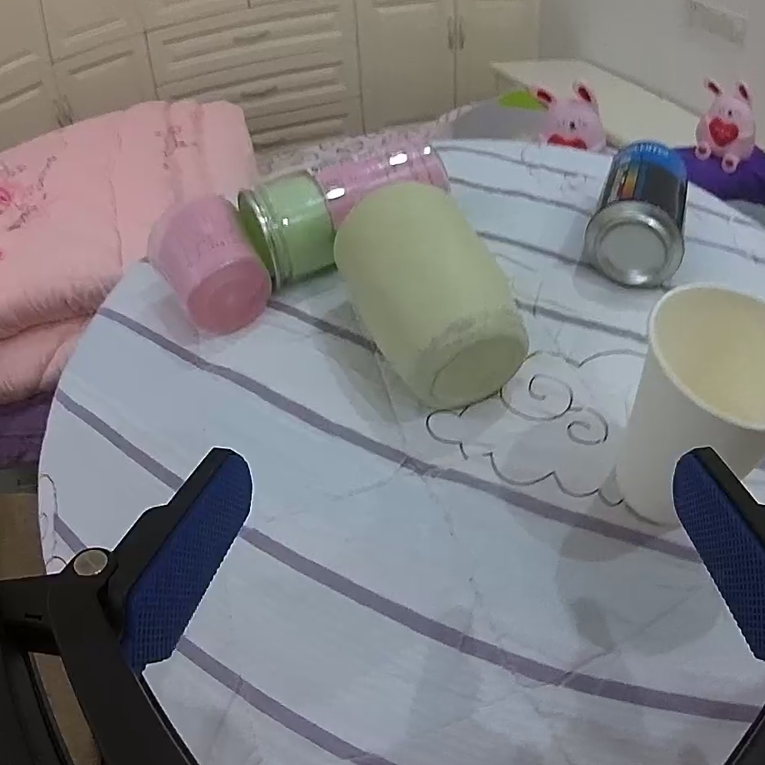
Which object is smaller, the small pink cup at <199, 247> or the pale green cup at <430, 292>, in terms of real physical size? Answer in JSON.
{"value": "small pink cup"}
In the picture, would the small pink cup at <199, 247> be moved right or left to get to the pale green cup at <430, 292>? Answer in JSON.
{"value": "right"}
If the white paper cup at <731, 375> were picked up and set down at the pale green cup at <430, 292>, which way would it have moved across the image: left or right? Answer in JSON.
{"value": "left"}
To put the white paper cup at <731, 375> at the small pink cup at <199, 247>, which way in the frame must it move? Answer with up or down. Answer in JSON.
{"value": "up"}
